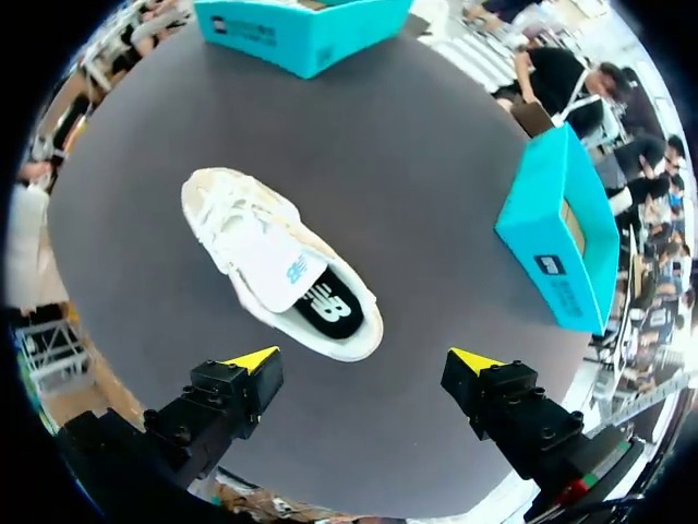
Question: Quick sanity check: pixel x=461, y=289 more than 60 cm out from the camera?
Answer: No.

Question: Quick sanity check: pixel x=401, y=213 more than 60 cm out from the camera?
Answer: No.

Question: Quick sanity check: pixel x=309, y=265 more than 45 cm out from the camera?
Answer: No.

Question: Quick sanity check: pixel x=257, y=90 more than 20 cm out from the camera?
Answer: Yes.

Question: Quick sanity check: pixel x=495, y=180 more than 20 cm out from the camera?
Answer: Yes.

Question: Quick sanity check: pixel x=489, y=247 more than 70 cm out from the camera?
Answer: No.

